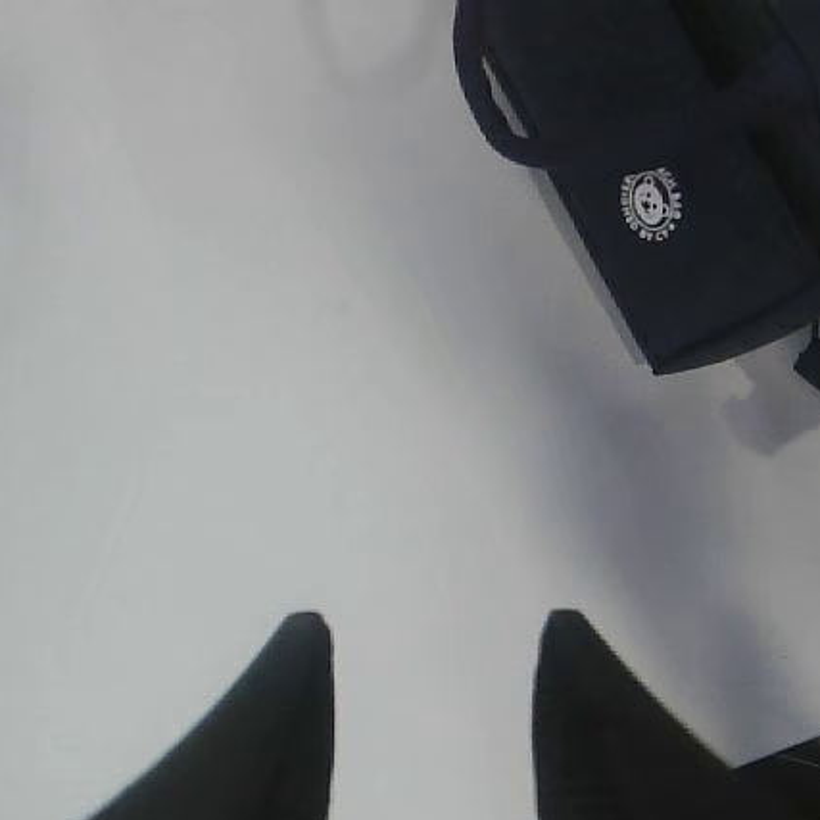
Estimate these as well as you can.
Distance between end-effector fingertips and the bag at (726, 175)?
30.8cm
